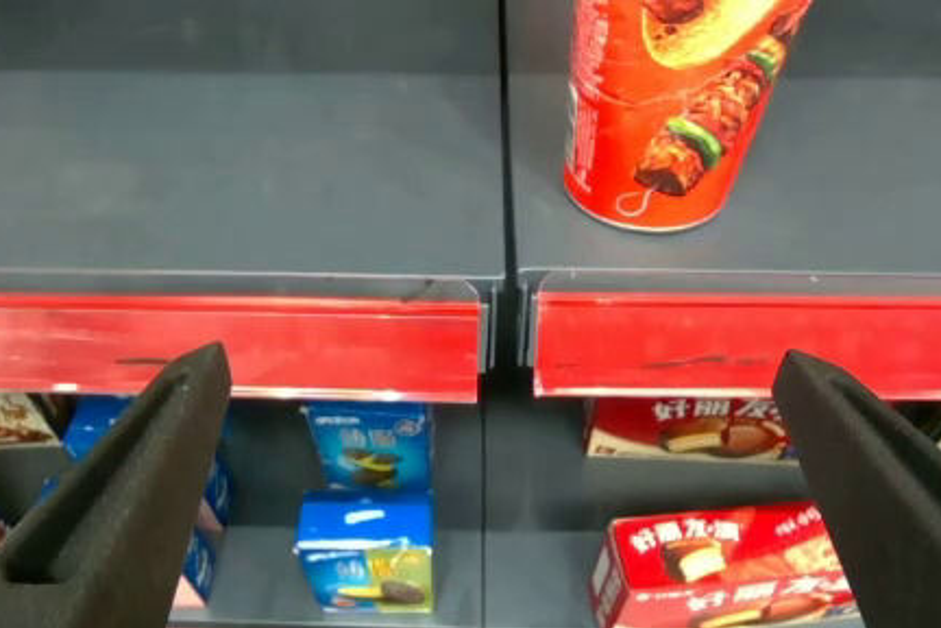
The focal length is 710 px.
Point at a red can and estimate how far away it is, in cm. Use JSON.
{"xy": [667, 110], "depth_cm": 22.7}
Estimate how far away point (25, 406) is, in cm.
63.0
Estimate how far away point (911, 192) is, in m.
0.27
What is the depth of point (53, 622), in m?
0.07
